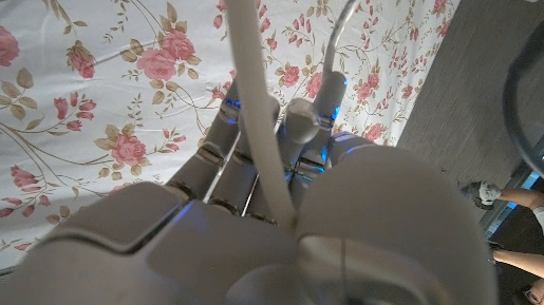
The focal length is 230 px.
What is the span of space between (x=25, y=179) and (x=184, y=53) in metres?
0.331

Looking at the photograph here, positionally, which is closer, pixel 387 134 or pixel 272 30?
pixel 272 30

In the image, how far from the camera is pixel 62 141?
39.4cm

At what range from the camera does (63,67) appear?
1.188 feet

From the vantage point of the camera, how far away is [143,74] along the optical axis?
16.57 inches

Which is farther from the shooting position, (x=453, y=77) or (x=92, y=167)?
(x=453, y=77)

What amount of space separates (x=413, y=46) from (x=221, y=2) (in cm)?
70.4

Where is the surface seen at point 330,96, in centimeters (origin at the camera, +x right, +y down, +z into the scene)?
(3.0, -2.6, 12.2)

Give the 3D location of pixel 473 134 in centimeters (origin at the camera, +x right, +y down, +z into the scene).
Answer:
(133.4, -10.6, 157.9)

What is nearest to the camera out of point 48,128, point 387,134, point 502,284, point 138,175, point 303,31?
point 48,128

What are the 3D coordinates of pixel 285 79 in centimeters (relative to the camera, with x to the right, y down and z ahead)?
(3.3, -16.4, 58.8)

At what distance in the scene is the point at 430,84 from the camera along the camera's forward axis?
1771 millimetres

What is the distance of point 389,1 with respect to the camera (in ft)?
2.231

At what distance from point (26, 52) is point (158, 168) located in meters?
0.253

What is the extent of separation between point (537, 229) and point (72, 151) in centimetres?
210.8

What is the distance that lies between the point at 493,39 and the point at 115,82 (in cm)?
204.3

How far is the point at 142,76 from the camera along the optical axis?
42.1 centimetres

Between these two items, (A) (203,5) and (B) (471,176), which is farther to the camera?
(B) (471,176)

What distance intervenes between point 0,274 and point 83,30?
1.493 ft

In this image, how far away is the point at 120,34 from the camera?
1.259 feet

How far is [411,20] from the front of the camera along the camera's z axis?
77.1 cm

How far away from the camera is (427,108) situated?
179.0 centimetres

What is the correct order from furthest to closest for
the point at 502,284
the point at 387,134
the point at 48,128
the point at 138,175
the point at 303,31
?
the point at 502,284
the point at 387,134
the point at 303,31
the point at 138,175
the point at 48,128
